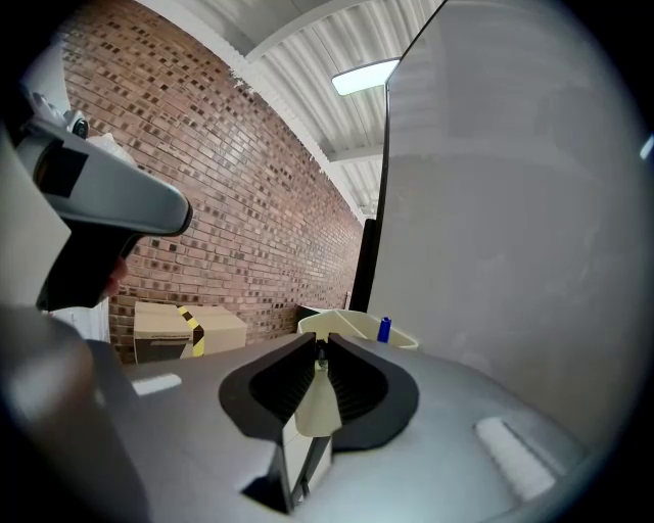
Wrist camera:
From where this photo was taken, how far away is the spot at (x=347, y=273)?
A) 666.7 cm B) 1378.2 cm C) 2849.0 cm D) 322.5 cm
D
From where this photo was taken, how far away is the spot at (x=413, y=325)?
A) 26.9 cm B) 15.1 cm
B
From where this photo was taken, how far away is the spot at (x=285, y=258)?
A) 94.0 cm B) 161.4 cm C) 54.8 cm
B
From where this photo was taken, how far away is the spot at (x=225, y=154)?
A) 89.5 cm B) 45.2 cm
A
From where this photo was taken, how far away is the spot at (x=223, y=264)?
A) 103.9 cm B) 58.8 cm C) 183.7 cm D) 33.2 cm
A
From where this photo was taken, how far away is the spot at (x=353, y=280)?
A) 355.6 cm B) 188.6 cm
A
